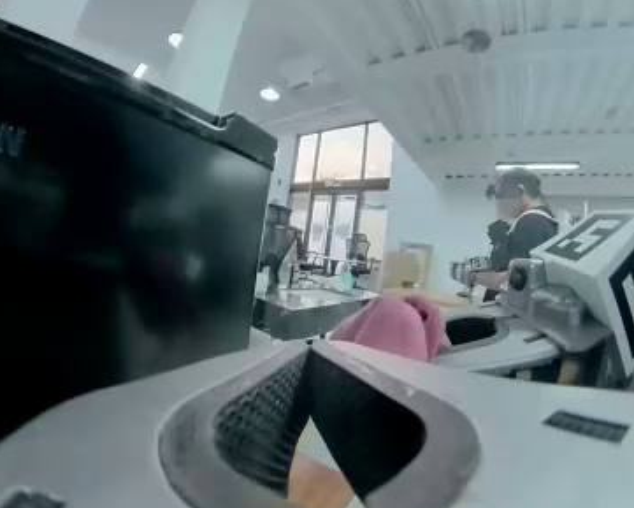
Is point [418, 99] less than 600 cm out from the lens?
Yes.
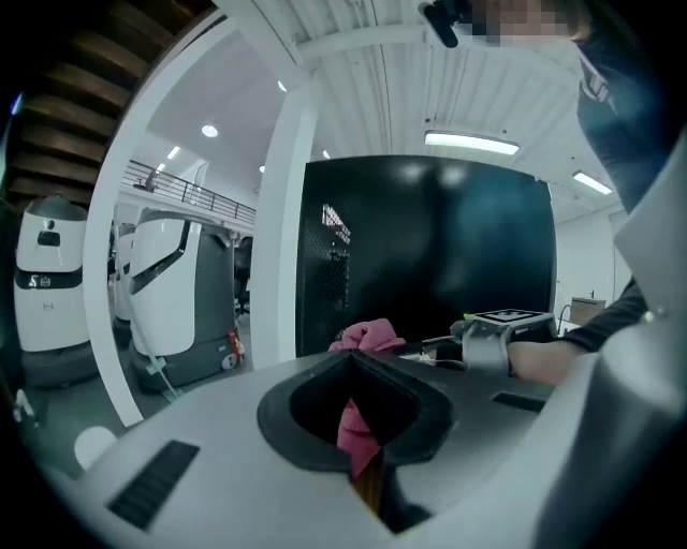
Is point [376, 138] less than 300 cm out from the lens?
Yes.
